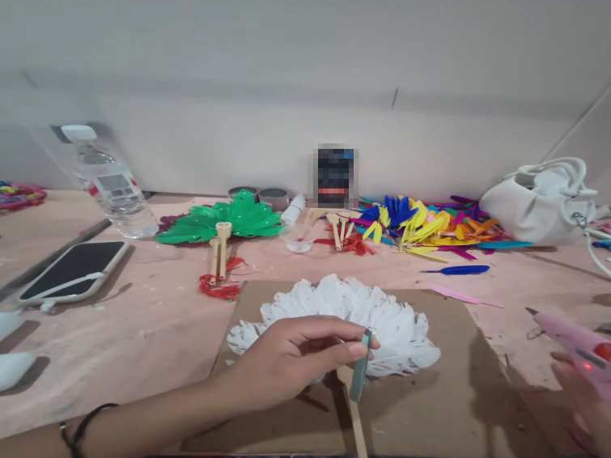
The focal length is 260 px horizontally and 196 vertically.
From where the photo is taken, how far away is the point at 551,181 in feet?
1.58

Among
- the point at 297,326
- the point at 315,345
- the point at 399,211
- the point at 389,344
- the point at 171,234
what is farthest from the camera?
the point at 399,211

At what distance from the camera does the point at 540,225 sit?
44.6 centimetres

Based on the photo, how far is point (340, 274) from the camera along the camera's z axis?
402mm

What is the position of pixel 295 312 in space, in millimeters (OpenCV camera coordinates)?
(-12, 142, 321)

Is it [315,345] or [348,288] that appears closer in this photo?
[315,345]

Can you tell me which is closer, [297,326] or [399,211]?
[297,326]

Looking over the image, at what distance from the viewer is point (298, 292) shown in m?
0.36

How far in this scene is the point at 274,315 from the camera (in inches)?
12.77

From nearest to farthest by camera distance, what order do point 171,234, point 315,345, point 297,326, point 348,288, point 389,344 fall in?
point 297,326
point 315,345
point 389,344
point 348,288
point 171,234

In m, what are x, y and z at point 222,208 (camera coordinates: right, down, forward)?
(-0.168, -0.055, 0.556)

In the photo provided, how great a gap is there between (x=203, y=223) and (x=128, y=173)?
0.15 m

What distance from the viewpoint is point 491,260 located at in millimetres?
439

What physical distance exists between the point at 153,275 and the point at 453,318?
442 millimetres

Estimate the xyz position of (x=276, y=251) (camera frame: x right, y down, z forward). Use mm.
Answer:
(-48, 54, 458)

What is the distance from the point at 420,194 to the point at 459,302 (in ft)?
1.25

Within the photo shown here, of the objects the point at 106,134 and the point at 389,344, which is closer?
the point at 389,344

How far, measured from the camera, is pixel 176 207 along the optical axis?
0.61m

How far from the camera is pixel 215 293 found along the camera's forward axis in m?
0.37

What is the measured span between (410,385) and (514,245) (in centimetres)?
41.6

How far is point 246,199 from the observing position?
57.2 cm

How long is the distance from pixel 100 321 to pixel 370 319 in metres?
0.33

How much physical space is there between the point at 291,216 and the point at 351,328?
0.38 m
